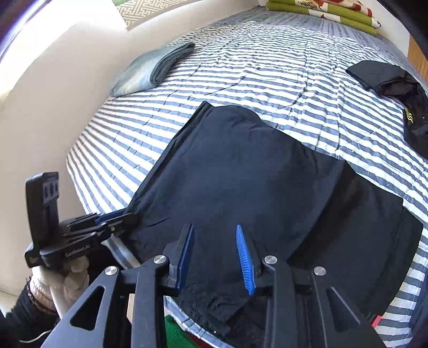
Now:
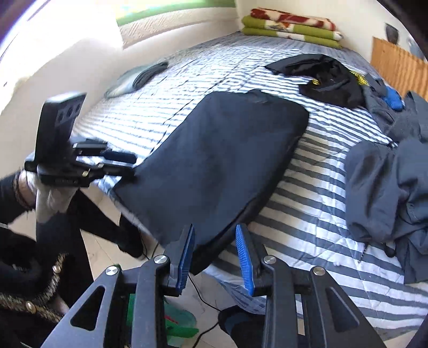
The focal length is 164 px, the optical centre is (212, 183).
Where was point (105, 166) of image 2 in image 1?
moved
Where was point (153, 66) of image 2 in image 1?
[176, 50]
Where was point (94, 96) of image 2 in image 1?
[95, 95]
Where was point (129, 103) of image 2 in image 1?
[152, 111]
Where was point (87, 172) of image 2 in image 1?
moved
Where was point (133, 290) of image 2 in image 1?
on the gripper
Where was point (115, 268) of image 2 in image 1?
on the gripper
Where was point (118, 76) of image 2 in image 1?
[125, 65]
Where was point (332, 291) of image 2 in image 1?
on the gripper
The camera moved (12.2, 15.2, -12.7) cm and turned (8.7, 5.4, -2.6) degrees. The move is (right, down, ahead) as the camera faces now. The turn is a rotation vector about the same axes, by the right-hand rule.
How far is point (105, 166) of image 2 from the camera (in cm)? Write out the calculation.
Same point in image 1: it moved, so can't triangulate
Estimated depth ≈ 17.3 cm
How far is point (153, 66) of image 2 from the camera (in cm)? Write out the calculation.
Same point in image 1: (176, 50)
Lens distortion: too large to triangulate
Estimated depth ≈ 53.9 cm
